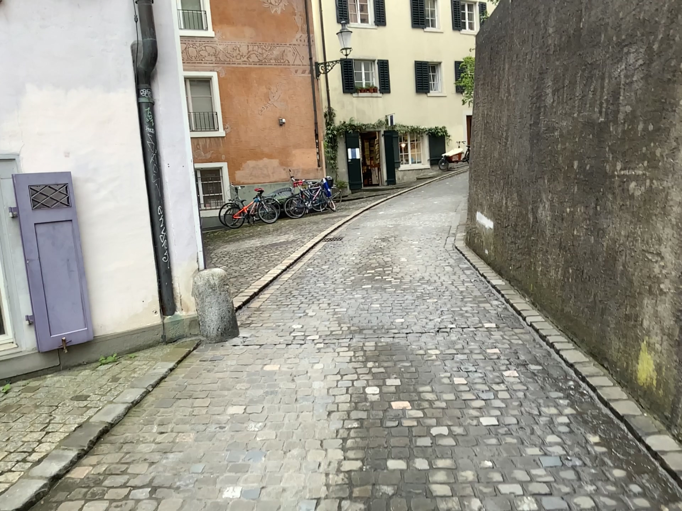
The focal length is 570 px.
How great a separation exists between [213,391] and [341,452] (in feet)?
3.54

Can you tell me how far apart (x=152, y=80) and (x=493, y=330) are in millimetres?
3187

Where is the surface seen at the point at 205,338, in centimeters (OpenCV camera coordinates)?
(-99, 63, 433)

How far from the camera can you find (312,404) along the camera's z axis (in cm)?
326

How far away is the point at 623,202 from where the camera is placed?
3184 millimetres

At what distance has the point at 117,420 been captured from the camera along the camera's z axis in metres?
3.09

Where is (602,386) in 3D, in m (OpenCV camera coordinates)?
(1.50, 0.73, 3.19)

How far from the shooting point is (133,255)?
4129mm

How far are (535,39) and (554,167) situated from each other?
4.22 feet

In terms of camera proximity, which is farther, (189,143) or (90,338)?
(189,143)

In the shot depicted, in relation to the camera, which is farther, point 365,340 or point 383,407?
point 365,340

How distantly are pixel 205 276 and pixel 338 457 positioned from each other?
6.97ft

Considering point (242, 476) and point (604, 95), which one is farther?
point (604, 95)

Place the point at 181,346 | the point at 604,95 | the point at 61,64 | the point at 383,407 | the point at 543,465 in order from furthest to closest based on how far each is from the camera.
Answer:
1. the point at 181,346
2. the point at 61,64
3. the point at 604,95
4. the point at 383,407
5. the point at 543,465

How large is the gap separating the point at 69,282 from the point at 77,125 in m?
1.06

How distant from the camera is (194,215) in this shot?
4.44 m

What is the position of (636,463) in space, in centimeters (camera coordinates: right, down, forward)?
(133, 92, 251)

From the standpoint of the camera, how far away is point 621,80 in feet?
10.8

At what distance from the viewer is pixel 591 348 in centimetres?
359

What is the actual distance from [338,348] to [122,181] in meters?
1.97

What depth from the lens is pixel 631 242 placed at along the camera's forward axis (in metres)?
3.07

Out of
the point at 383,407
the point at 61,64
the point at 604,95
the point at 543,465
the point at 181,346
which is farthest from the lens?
the point at 181,346

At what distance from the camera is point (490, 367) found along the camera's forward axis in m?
3.63
